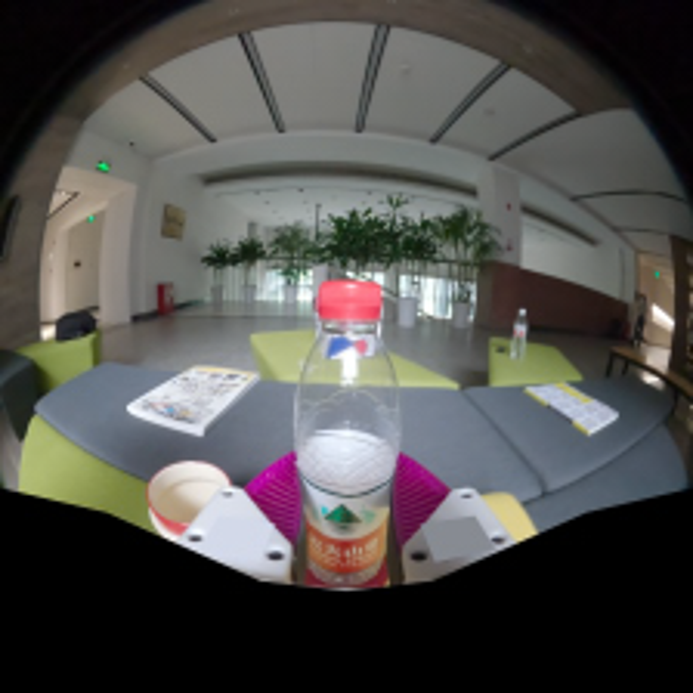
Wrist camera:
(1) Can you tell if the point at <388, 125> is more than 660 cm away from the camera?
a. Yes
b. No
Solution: b
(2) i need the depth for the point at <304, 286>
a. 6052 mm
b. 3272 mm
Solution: a
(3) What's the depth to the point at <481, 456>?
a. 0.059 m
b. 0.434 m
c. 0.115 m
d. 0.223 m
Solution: b
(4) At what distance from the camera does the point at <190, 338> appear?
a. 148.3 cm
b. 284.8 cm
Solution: b
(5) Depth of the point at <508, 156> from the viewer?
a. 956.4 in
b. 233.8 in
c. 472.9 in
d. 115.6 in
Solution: d
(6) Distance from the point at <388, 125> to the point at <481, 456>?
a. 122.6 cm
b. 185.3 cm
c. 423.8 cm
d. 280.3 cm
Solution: c
